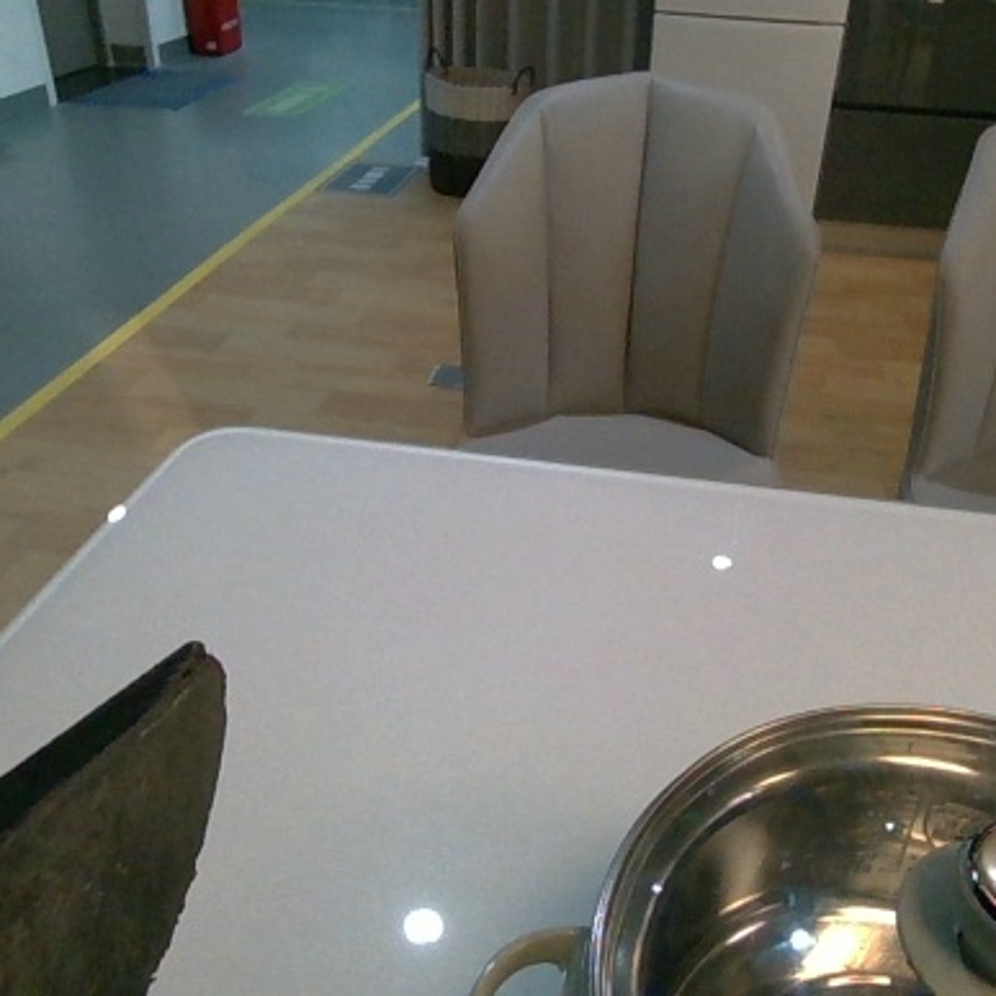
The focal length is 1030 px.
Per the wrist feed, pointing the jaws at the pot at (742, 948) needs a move down.
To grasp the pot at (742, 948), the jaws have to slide right.
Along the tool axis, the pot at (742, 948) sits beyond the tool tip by 16.5 centimeters.
